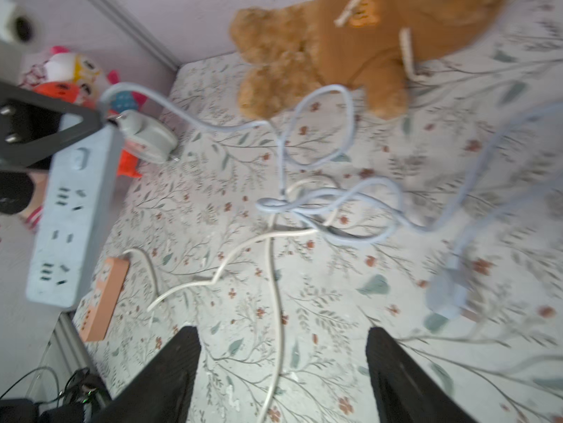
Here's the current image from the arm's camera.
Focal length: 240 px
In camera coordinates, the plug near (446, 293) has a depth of 228mm.
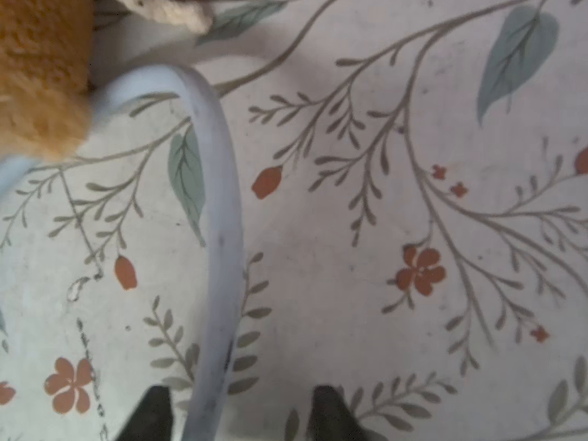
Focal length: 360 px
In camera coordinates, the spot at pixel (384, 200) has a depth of 109mm.
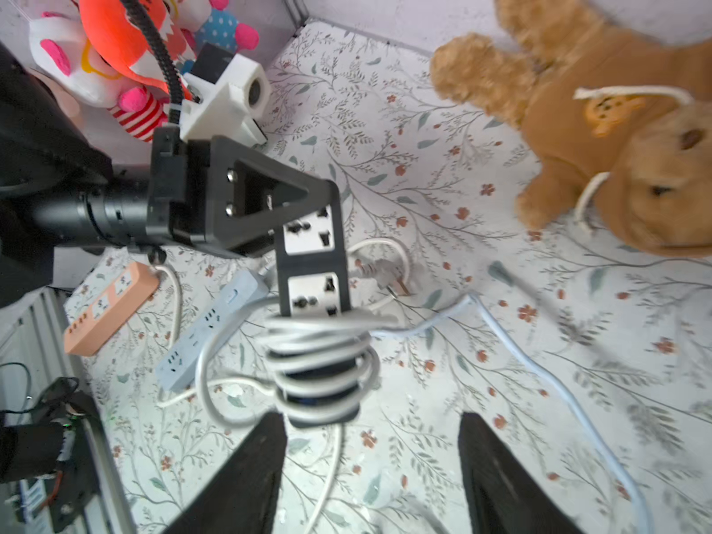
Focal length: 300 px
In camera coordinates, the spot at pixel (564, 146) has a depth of 273mm.
